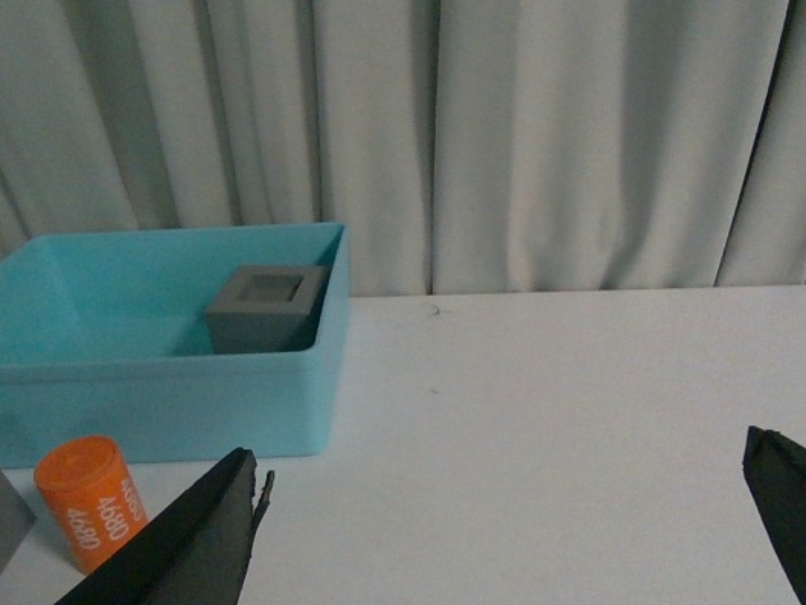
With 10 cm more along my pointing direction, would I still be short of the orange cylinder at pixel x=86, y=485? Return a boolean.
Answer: True
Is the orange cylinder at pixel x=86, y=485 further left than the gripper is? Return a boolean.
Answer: True
